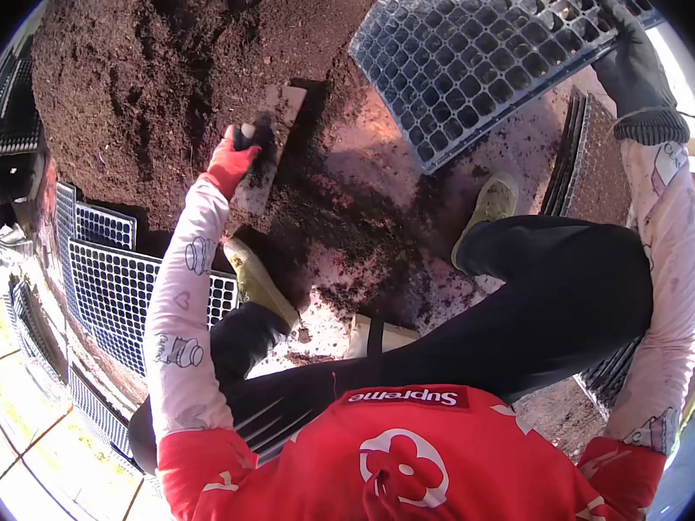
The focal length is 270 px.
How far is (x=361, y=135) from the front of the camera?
514 mm

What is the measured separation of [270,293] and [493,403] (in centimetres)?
45.6

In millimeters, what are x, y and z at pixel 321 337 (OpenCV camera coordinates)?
(-65, 189, 634)

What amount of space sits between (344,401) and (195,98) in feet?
2.007

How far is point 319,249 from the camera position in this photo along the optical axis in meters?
0.581

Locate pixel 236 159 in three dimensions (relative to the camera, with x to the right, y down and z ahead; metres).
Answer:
(-0.160, -0.149, 0.343)

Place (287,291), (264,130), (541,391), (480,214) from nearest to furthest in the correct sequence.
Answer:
(264,130)
(480,214)
(287,291)
(541,391)

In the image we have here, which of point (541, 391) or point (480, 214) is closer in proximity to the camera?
point (480, 214)

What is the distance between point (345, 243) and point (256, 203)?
20.3 centimetres

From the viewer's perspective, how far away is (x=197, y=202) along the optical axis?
30.7 centimetres

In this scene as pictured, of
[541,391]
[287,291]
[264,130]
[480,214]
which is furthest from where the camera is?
[541,391]

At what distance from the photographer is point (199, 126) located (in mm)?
460

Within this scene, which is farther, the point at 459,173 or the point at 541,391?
the point at 541,391

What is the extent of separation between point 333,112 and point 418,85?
265 mm

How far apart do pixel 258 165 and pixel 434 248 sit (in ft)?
1.314

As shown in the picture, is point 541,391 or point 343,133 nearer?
point 343,133

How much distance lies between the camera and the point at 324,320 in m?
0.625

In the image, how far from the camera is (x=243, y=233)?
56.0 cm

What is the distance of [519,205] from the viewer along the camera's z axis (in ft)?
1.757

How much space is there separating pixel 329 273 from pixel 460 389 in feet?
1.372

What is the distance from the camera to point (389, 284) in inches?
23.49

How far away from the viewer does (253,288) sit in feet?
1.710

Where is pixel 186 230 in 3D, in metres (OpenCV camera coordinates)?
(-0.207, -0.041, 0.296)
